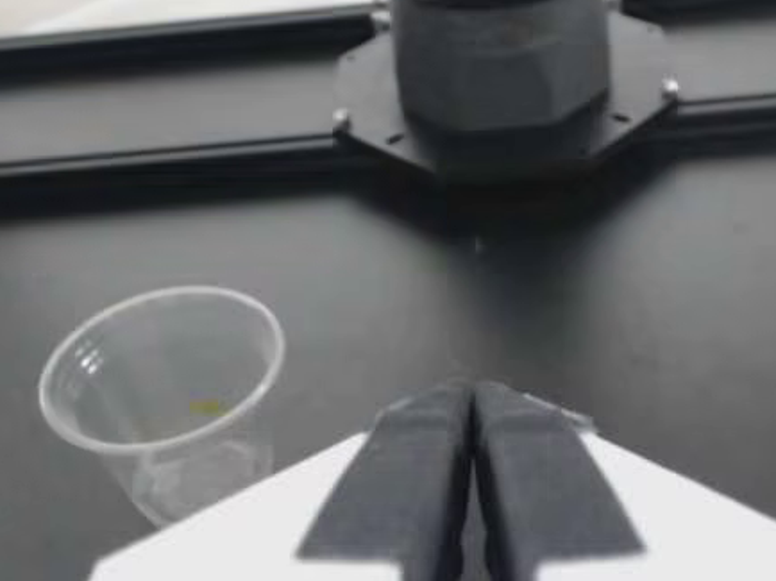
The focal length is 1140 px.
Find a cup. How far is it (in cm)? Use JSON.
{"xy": [158, 385], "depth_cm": 48.7}
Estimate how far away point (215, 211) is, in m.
0.633
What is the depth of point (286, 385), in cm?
52.5
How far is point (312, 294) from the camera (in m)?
0.574
